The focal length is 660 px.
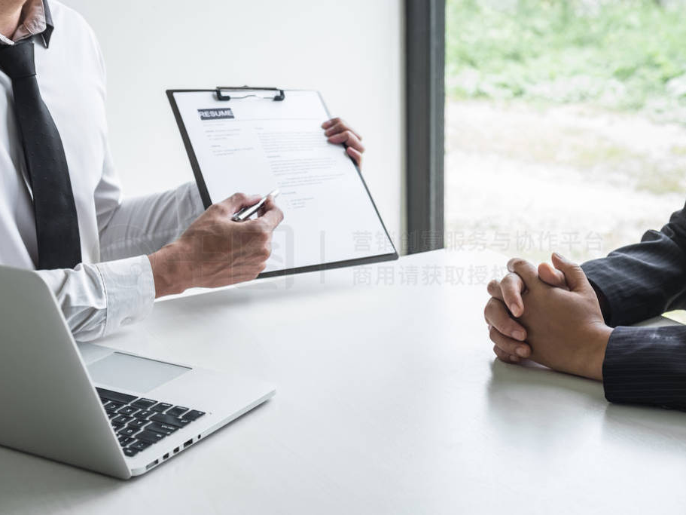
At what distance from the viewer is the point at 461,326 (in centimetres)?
104

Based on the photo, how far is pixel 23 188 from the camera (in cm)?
117

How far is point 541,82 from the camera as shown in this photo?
152 inches

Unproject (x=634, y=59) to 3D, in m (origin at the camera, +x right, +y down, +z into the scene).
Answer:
(1.60, -1.08, 3.58)

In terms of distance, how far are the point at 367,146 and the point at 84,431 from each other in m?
1.96

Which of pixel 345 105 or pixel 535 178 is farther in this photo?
pixel 535 178

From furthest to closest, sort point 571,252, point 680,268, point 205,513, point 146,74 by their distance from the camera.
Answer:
point 571,252
point 146,74
point 680,268
point 205,513

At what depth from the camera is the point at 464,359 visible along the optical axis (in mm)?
915

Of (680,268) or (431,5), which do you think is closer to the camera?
(680,268)

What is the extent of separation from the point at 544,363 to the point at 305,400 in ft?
1.07

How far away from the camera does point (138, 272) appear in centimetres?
107

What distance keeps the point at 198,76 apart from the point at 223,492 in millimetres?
1582

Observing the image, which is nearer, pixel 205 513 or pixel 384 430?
pixel 205 513

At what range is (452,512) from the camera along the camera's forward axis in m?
0.57

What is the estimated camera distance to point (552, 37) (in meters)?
3.74

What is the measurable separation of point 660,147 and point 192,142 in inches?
120

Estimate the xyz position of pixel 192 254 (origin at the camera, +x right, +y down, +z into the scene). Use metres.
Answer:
(-0.26, -0.01, 1.13)

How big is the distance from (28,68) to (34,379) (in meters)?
0.81

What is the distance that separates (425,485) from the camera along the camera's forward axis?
2.01ft

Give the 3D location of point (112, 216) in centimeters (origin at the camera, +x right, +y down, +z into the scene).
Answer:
(-52, -9, 149)

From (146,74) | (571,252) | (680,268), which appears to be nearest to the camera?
(680,268)

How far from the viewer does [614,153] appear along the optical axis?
11.9 ft

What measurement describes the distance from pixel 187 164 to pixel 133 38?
389 mm
